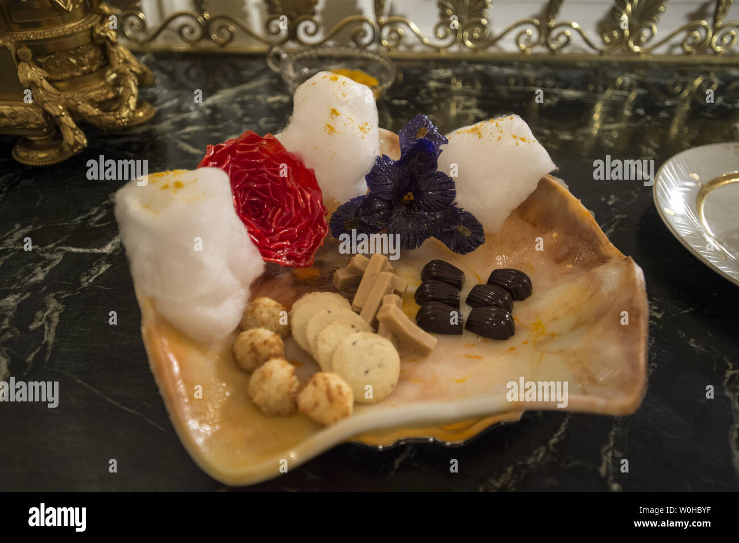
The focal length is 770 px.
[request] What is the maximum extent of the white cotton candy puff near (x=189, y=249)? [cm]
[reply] 11.7
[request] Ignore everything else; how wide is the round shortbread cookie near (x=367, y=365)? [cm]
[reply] 4.7
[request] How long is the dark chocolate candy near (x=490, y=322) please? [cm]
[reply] 3.5
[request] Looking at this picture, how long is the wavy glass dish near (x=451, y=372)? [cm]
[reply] 32.8
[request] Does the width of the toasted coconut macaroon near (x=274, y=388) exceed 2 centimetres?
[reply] yep
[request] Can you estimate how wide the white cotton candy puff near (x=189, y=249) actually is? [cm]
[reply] 8.2
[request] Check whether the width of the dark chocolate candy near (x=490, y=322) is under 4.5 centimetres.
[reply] yep
